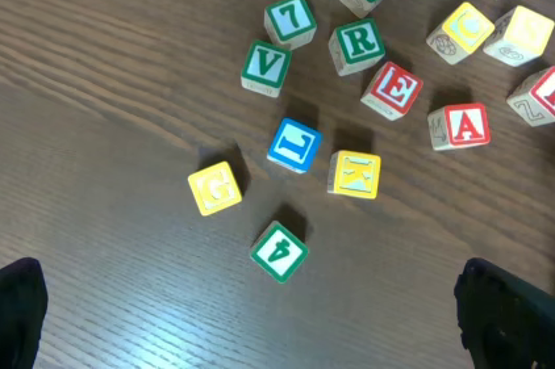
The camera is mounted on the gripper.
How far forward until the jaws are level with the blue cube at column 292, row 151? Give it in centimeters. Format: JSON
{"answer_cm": 19.2}
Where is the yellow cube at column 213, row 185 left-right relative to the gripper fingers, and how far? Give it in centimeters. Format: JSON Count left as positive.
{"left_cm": 2.3}
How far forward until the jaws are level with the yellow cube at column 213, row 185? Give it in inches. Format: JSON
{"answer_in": 7.1}
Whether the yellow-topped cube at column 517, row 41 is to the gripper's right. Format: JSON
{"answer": true}
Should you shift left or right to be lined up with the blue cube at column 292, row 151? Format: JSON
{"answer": "right"}
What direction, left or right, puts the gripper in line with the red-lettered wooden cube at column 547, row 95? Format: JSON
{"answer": "right"}
